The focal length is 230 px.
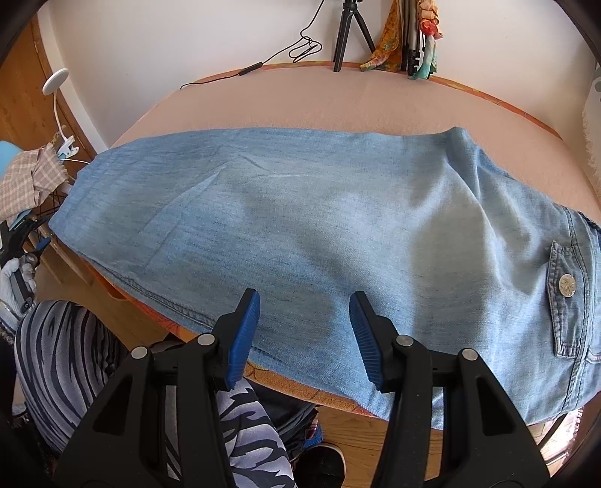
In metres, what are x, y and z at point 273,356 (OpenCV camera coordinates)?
(-0.017, 0.072, 0.128)

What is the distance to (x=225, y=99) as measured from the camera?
0.394 m

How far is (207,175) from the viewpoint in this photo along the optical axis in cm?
22.9

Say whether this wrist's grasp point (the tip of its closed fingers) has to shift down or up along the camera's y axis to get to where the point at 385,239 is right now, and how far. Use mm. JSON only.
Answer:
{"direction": "up", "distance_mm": 36}

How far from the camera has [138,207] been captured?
22.6 cm

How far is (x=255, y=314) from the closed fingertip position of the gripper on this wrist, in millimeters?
31

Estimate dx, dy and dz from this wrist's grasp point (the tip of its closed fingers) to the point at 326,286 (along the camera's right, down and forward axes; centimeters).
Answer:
(1.5, -0.5, 2.0)

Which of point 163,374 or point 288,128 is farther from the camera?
point 288,128

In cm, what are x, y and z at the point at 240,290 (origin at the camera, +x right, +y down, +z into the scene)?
(-4.3, 3.7, 15.5)

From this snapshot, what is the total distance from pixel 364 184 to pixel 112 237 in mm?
281

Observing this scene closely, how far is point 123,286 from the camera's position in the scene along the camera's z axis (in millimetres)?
172

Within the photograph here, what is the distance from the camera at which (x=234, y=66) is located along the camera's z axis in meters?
0.526

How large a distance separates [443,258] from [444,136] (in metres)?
0.142

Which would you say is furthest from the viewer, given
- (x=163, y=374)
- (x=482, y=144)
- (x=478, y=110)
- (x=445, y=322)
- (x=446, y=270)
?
(x=478, y=110)

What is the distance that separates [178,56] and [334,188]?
741 mm

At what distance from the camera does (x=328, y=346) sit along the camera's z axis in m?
0.127

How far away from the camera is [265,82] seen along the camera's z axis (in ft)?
1.375

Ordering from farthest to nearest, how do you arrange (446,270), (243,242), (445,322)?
(243,242) > (446,270) > (445,322)

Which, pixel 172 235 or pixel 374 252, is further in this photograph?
pixel 172 235

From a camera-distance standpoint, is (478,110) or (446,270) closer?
(446,270)

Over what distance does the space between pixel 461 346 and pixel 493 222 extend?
121mm

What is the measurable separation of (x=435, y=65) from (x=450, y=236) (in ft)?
1.489

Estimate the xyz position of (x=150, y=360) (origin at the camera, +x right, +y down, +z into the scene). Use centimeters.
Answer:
(-5.3, 4.3, 6.1)

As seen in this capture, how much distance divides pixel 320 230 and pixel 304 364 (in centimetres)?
9.5

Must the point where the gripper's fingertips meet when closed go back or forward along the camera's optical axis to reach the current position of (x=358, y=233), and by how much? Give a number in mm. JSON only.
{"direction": "forward", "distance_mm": 39}

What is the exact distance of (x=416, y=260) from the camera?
0.151 metres

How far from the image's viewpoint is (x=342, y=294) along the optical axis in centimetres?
14.5
